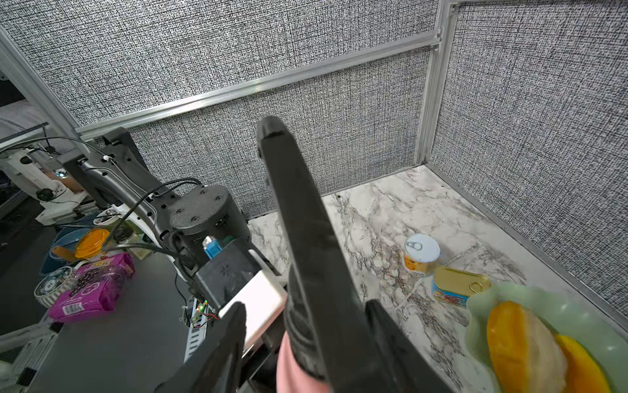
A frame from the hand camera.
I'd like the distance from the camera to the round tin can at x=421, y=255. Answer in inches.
It's about 19.8 inches away.
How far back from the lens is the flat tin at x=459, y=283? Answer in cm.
About 45.5 centimeters from the camera.
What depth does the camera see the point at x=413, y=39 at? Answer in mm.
Close to 625 millimeters.
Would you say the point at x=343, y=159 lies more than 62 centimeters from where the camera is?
Yes
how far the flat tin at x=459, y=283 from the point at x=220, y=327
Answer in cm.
Somewhere around 53.2 centimeters.
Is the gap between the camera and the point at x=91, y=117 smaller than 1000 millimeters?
Yes
